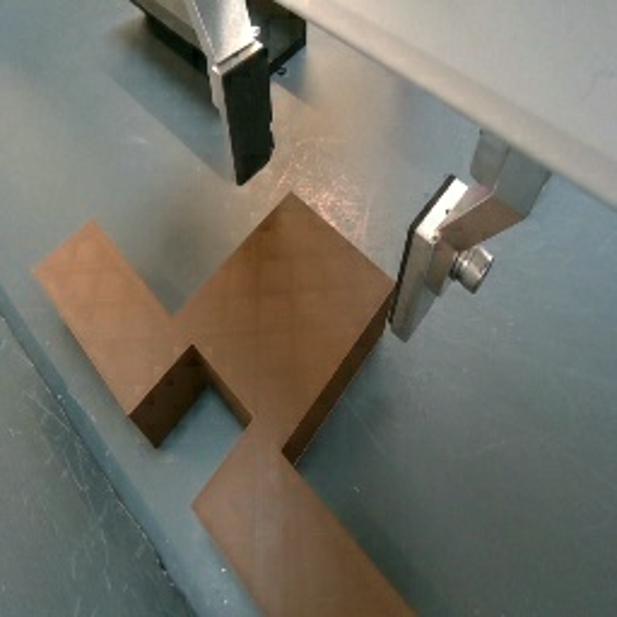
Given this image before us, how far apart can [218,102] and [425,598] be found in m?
0.165

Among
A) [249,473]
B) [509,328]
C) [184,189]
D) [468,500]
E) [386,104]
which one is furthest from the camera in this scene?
[386,104]

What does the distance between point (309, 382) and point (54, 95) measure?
248 mm

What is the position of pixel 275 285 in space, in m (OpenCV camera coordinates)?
(-0.011, -0.007, 0.156)

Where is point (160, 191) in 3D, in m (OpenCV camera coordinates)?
(-0.083, -0.051, 0.220)

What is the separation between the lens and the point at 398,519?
0.147m

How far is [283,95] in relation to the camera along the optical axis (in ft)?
0.833

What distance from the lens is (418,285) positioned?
12.4 cm

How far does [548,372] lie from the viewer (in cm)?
17.1

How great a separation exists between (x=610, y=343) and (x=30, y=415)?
0.846ft

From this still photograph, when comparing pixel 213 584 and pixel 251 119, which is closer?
pixel 213 584

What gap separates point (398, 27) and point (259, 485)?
10.5 cm

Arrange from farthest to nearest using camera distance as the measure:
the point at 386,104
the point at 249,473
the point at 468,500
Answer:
the point at 386,104 > the point at 468,500 > the point at 249,473

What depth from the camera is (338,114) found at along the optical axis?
0.804 feet

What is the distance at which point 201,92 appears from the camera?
25.6 cm

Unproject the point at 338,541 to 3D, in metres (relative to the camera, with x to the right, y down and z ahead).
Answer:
(0.012, 0.055, 0.117)

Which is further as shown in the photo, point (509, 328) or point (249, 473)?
point (509, 328)

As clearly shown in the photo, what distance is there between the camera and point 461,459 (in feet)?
0.513

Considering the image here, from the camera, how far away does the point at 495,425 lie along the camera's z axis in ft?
0.530

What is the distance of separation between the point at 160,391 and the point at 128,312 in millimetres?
29

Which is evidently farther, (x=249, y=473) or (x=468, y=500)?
(x=468, y=500)

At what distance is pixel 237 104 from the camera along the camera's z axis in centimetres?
15.4

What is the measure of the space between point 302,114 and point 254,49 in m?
0.100
